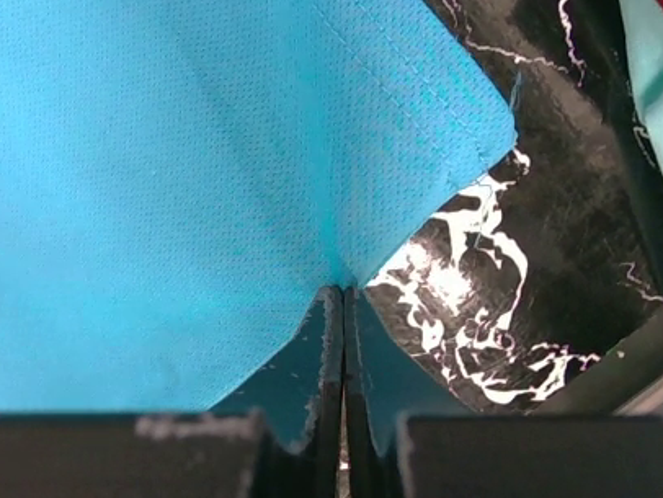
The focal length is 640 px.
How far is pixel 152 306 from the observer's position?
0.617 feet

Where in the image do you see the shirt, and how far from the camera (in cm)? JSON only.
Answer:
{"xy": [67, 102], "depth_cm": 18.1}

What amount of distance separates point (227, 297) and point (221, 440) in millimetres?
149

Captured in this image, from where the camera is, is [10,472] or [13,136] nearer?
[10,472]

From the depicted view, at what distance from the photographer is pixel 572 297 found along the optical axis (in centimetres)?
23.7

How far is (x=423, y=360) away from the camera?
0.237m

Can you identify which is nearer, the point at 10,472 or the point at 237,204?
the point at 10,472

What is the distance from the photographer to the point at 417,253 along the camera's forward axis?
0.225 m

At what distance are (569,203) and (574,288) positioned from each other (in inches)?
1.30

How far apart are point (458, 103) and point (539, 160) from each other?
8.1cm

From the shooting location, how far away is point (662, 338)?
247 millimetres

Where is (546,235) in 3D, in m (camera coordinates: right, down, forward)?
(0.077, -0.005, 0.228)

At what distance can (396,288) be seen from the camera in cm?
22.8

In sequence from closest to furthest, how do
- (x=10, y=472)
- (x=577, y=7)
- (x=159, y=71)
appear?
(x=10, y=472) < (x=159, y=71) < (x=577, y=7)

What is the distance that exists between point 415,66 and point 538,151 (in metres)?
0.085

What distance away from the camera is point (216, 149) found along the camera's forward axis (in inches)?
6.93

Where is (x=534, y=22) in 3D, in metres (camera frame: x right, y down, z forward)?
(0.066, -0.074, 0.204)

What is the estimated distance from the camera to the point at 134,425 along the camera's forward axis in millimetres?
34
